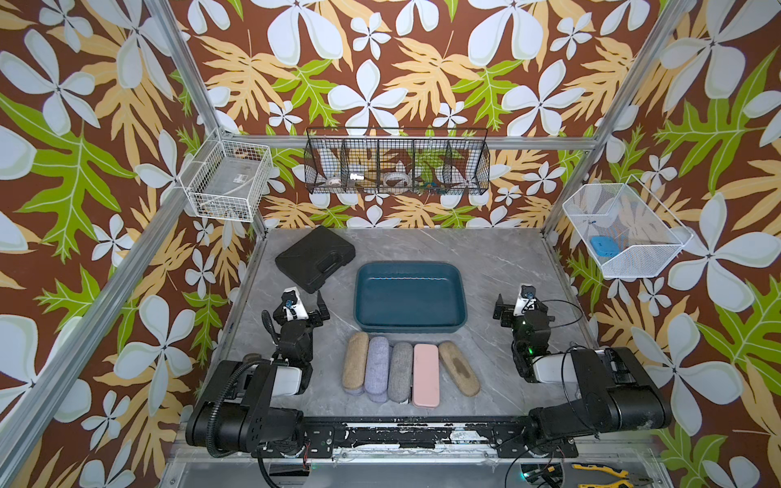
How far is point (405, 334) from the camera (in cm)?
93.6
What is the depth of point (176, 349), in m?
0.770
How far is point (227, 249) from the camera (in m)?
1.023
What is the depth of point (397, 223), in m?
1.255
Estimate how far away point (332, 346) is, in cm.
91.4
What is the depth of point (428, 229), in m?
1.264
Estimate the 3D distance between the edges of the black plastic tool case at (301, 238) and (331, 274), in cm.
18.6
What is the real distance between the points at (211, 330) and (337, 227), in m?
0.599
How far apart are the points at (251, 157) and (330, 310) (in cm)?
55.4
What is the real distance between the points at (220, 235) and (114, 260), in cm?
40.6
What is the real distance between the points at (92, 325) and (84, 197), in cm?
22.5
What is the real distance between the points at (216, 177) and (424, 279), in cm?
73.5
